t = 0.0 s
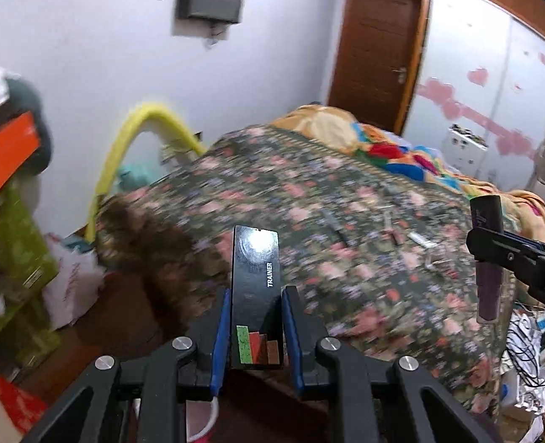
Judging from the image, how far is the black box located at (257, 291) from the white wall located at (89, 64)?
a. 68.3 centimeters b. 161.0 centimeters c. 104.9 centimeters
c
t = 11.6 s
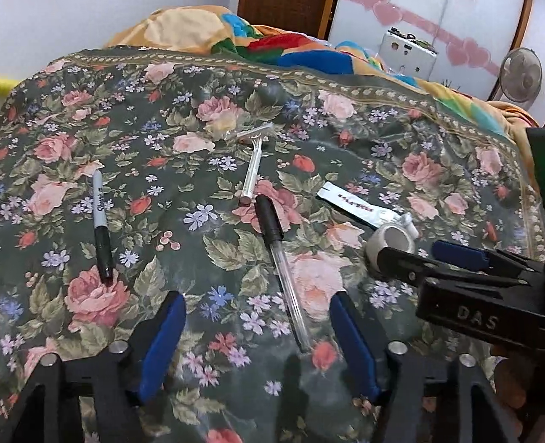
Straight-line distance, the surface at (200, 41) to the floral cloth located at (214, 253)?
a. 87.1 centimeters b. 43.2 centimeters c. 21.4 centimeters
b
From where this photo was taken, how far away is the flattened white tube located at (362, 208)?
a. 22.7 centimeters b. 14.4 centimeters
a
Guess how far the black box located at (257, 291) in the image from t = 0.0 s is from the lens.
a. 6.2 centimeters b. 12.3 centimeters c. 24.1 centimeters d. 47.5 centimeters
b
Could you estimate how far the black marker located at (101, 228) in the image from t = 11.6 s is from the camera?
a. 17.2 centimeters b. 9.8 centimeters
a
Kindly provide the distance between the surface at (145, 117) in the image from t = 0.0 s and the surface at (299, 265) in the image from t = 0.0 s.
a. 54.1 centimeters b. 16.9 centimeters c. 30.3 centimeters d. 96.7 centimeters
d
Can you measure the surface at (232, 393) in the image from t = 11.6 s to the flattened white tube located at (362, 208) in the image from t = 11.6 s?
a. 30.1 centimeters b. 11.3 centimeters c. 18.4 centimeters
c
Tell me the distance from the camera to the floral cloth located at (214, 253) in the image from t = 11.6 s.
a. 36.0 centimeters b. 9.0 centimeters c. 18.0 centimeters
c
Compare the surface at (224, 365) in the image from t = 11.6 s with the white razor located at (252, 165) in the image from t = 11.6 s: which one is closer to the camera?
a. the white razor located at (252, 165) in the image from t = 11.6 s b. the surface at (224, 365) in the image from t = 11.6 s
b
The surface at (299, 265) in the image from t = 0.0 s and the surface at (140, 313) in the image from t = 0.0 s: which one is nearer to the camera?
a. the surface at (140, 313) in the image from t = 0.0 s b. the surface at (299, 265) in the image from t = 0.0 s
b
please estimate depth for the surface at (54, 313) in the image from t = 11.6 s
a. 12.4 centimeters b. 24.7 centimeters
a
